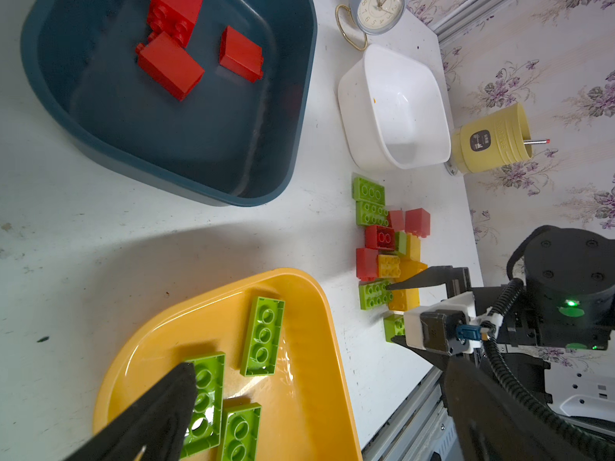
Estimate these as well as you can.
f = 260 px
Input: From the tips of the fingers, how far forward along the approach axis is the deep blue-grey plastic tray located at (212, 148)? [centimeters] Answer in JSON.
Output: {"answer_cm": 19.0}
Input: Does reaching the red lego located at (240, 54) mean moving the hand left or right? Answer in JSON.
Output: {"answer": "left"}
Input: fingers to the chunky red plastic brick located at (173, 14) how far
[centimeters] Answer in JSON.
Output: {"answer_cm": 27.0}
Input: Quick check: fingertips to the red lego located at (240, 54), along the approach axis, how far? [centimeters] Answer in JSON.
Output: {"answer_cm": 24.6}
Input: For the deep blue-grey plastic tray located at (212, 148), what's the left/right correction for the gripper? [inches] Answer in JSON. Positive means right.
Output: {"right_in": -4.0}
